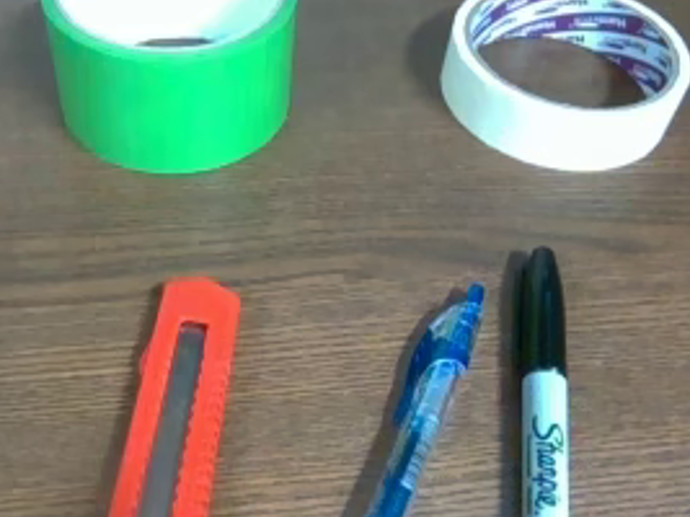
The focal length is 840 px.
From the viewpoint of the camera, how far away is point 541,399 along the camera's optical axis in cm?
24.2

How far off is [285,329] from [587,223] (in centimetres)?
11.7

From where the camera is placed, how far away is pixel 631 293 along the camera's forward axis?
28.7 centimetres

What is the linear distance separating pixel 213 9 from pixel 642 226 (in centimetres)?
18.1

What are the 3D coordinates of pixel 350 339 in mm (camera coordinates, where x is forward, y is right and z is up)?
(261, 1, -25)

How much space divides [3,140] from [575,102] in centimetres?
22.5

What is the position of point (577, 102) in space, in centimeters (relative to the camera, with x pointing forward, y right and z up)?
(34.9, 9.2, 6.3)

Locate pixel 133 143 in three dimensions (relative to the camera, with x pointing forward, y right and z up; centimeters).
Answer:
(28.8, -7.5, 4.0)

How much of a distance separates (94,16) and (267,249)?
0.386 feet

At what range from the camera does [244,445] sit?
0.233 metres

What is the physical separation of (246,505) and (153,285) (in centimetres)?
8.0

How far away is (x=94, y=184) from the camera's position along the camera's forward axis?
292 millimetres

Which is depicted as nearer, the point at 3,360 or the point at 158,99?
the point at 3,360

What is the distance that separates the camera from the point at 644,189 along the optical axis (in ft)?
1.048

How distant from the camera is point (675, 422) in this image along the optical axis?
256mm

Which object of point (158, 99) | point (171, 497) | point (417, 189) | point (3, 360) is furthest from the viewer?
point (417, 189)

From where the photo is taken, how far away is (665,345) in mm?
274

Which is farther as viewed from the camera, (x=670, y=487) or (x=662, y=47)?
(x=662, y=47)

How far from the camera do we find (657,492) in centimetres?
24.0

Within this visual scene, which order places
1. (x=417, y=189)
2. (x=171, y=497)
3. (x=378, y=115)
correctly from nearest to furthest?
(x=171, y=497)
(x=417, y=189)
(x=378, y=115)

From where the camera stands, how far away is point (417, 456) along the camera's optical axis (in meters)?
0.231

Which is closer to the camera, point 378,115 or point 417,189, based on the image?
point 417,189
